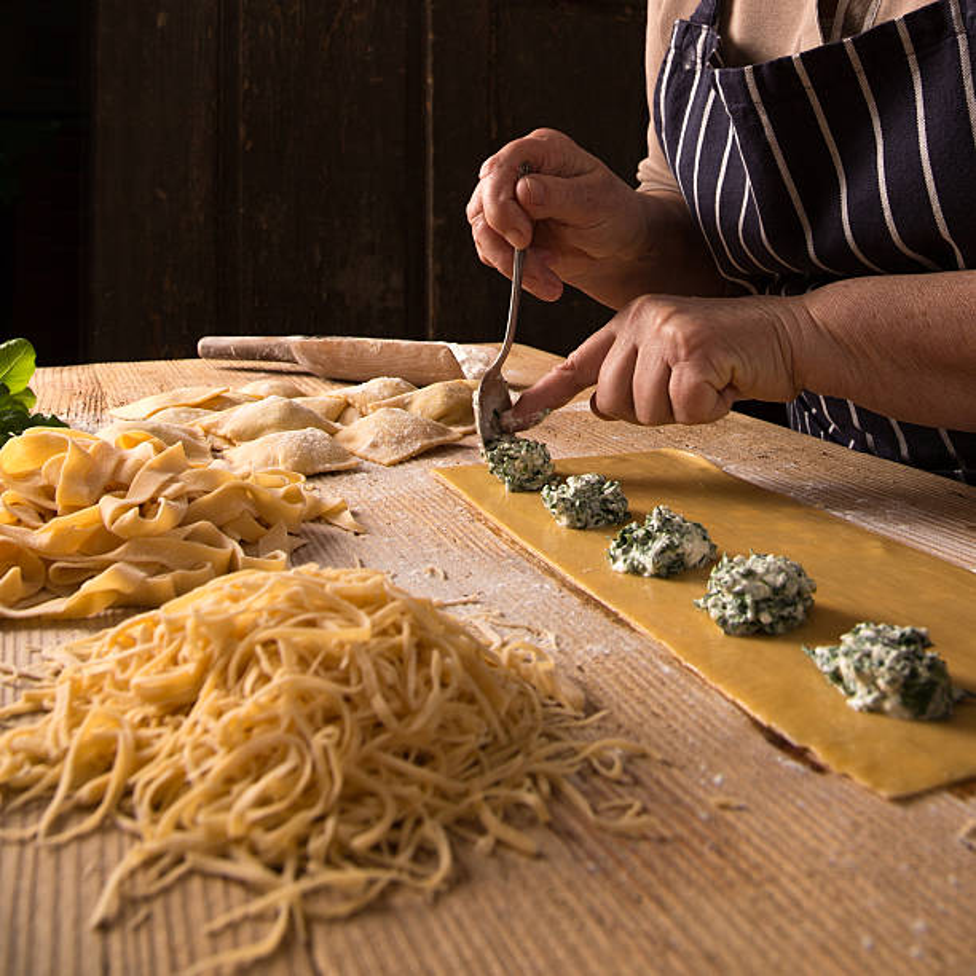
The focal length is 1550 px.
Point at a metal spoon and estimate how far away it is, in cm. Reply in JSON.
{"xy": [493, 373], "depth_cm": 100.8}
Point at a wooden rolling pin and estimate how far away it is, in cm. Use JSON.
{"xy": [340, 354], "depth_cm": 126.1}
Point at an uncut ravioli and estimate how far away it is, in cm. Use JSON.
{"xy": [262, 420], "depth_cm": 106.6}
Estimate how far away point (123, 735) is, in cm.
66.5
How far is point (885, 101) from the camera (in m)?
0.938
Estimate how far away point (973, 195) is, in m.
0.901
